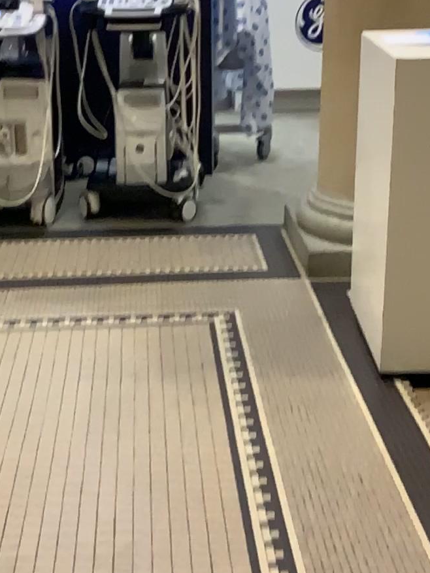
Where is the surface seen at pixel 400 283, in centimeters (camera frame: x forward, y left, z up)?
(313, -55, 1)

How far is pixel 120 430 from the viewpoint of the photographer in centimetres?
298

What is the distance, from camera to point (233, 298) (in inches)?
155

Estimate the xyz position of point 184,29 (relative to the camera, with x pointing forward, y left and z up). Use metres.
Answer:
(4.76, 0.14, 1.19)

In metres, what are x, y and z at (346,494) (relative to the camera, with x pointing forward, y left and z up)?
(2.64, -0.33, -0.52)

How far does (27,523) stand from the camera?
8.23ft

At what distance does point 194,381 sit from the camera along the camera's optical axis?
10.8ft

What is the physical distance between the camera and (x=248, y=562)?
2.37 m

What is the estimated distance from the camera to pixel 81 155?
16.1ft

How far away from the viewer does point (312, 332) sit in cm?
364

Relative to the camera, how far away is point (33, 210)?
15.6 feet

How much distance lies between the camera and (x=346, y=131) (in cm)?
413
